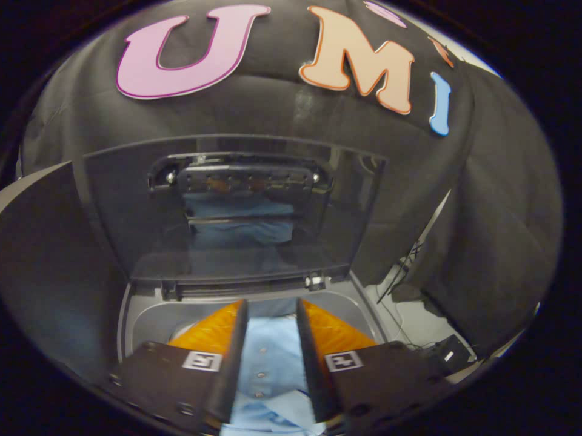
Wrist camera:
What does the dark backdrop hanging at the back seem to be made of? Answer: Black fabric
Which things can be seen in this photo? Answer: A gripper with orange parts and black-and-white markers, light blue cloth, an open-lidded machine, a black curtain, colourful letters and some dark cables.
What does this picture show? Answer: A gripper holds light blue cloth over an open-lidded machine that looks like a top-loading washer, in front of a black curtain with colourful letters.
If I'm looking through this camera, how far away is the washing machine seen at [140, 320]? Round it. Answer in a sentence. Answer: The washing machine seen at [140, 320] lies at roughly 0.16 meters from the camera.
